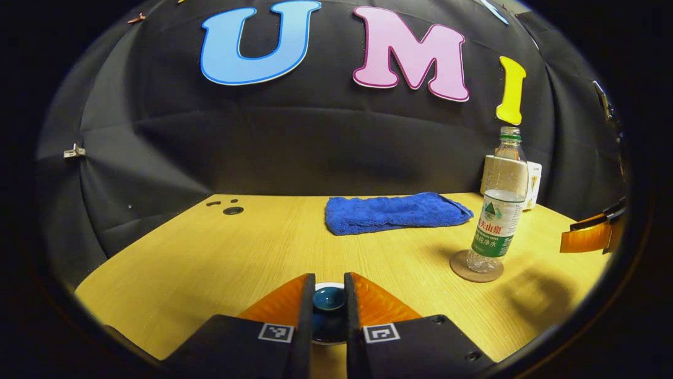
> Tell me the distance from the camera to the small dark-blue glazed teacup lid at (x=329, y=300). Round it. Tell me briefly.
Close to 11 centimeters.
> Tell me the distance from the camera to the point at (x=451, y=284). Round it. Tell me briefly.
Close to 21 centimeters.
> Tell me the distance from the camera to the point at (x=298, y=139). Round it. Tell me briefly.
Close to 47 centimeters.
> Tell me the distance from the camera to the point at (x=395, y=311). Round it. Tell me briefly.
Close to 8 centimeters.
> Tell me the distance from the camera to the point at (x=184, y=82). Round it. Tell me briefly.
Close to 33 centimeters.
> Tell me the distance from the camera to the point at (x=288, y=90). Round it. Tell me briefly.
Close to 40 centimeters.
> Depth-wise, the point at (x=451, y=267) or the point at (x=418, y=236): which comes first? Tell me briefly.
I'd say the point at (x=451, y=267).
